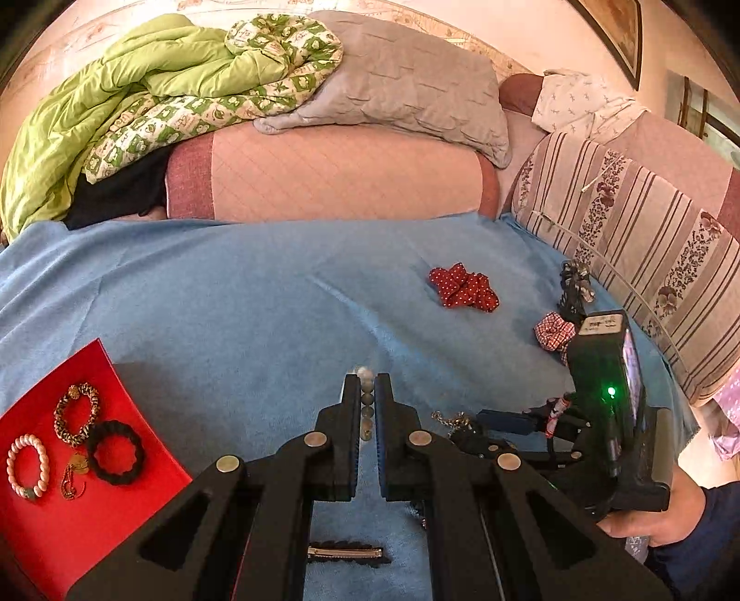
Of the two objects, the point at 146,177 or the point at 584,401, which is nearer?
the point at 584,401

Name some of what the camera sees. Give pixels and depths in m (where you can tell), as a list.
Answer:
- hair clip (345, 553): 0.129 m
- tray (138, 415)

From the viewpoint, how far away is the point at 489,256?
0.502m

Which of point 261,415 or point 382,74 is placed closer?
point 261,415

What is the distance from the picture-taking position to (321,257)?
1.299 ft

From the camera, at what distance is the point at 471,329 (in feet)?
1.098

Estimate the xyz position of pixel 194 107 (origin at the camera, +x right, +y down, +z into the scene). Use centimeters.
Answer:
(-30.1, -35.2, 33.2)

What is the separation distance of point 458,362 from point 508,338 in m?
0.100

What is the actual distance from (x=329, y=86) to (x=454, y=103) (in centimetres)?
31.7

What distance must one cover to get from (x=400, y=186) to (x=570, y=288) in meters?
0.401

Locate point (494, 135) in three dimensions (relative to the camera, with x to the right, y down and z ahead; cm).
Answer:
(33.9, -46.8, 60.5)

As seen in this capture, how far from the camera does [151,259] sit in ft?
1.032

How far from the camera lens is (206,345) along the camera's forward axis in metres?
0.239

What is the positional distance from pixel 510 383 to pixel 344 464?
0.264 meters

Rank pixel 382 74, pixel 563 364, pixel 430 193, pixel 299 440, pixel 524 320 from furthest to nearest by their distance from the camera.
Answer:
pixel 430 193
pixel 382 74
pixel 524 320
pixel 563 364
pixel 299 440

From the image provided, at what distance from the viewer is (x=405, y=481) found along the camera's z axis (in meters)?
0.066

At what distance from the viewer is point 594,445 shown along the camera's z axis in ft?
0.355

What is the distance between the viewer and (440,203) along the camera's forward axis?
0.624m
